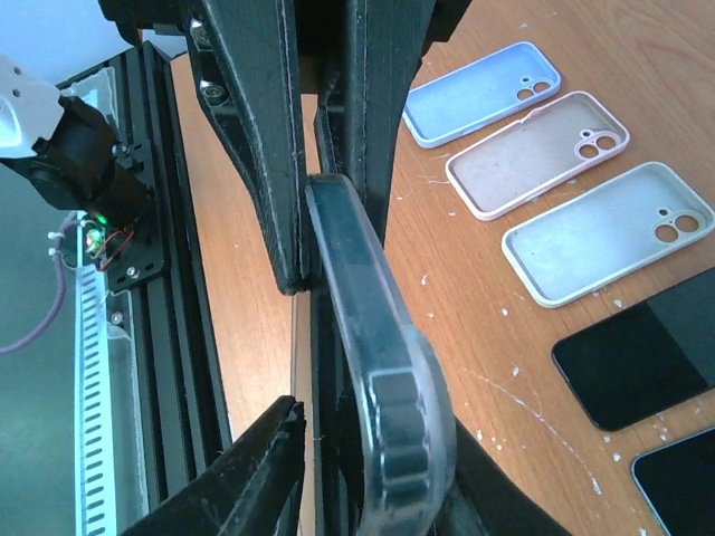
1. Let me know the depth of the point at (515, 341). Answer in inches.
~13.6in
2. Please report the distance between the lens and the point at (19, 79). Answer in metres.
~0.346m
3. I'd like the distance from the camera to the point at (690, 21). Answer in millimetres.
~420mm
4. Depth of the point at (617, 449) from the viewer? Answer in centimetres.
~30.0cm
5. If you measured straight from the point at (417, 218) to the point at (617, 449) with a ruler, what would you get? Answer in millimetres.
~241mm
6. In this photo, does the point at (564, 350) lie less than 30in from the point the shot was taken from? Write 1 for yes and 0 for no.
1
